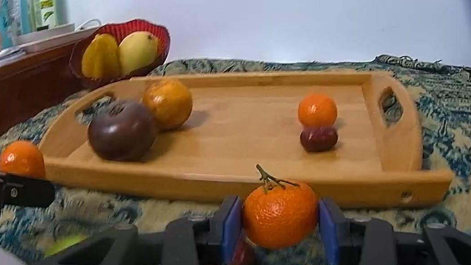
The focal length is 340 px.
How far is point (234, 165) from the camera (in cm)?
26.7
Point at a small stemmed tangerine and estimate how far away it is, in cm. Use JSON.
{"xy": [280, 216], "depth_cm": 12.9}
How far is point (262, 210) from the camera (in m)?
0.13
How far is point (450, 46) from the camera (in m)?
0.72
